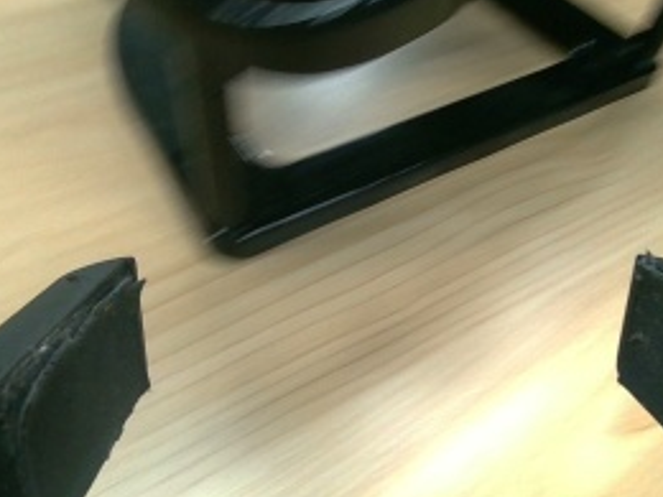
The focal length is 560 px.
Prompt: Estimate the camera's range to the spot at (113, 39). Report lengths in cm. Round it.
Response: Approx. 29 cm.

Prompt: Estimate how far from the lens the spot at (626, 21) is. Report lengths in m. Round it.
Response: Approx. 0.34 m.

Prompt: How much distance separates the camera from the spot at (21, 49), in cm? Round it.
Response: Approx. 29 cm.

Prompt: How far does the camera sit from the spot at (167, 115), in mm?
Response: Approx. 255 mm.

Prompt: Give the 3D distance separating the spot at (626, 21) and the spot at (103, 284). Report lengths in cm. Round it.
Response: Approx. 36 cm.

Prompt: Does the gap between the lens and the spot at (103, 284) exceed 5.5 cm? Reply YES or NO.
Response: YES.

